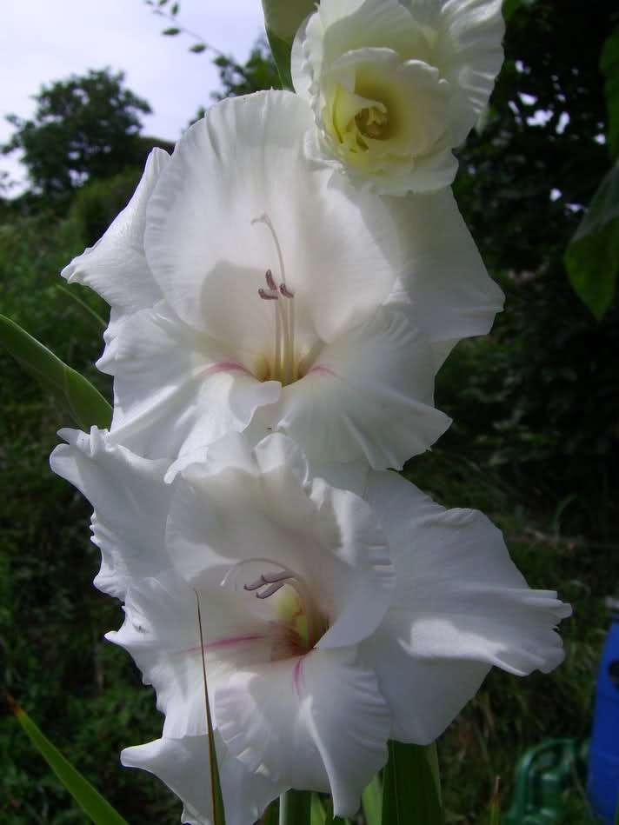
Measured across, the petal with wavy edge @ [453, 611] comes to 5 cm.
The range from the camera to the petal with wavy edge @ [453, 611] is 29 cm.
